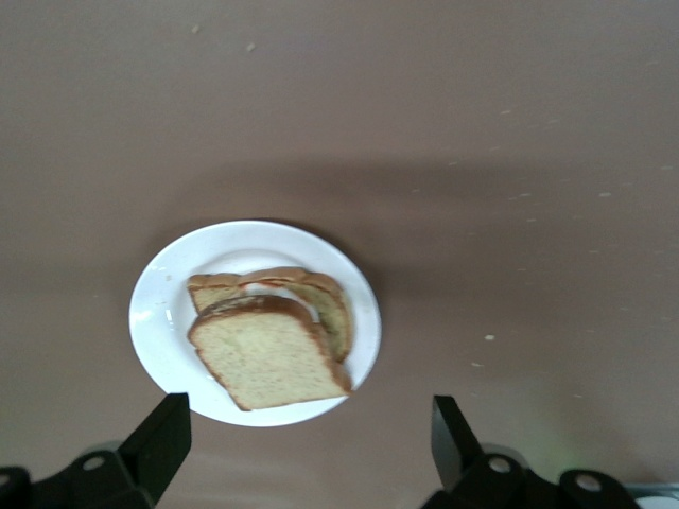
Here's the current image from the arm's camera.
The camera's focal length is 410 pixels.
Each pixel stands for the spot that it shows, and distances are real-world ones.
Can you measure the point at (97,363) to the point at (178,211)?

19.6 cm

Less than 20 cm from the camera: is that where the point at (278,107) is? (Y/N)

N

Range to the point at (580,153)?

35.4 cm

